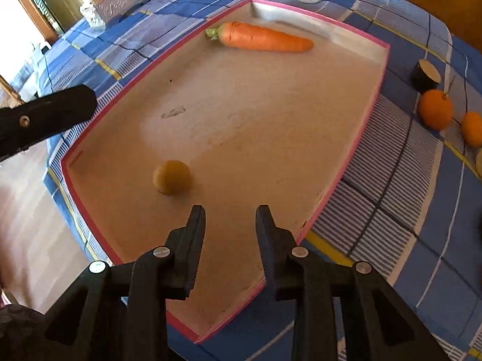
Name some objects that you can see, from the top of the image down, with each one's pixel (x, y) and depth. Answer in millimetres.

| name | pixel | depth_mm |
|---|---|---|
| orange carrot | [237, 35] | 193 |
| brown round ball | [170, 177] | 140 |

